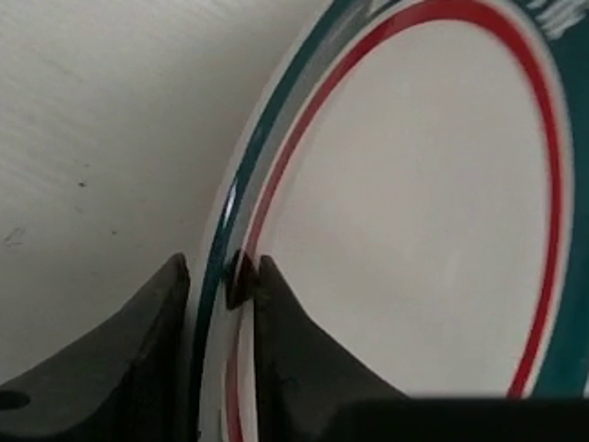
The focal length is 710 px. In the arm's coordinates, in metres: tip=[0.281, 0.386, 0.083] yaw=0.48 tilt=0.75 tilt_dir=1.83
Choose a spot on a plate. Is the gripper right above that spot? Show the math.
Plate: pixel (424, 174)
Where the gripper would land: (185, 213)
Gap right in the image ≈ 0.076 m
Gap up in the image ≈ 0.010 m
Image right, in the arm's axes = (cos(yaw), sin(yaw)) = (cos(0.48), sin(0.48)) = (0.887, 0.462)
Image up, in the arm's axes = (-sin(yaw), cos(yaw)) = (-0.462, 0.887)
Move = gap right × image right + gap up × image up = 0.076 × (0.887, 0.462) + 0.010 × (-0.462, 0.887) = (0.063, 0.044) m
Goal = tip + move = (0.281, 0.386) + (0.063, 0.044) = (0.344, 0.430) m
Distance to move = √(0.063² + 0.044²) = 0.077 m
Lined up (within 0.02 m)? 0.077 ≥ 0.02, so no
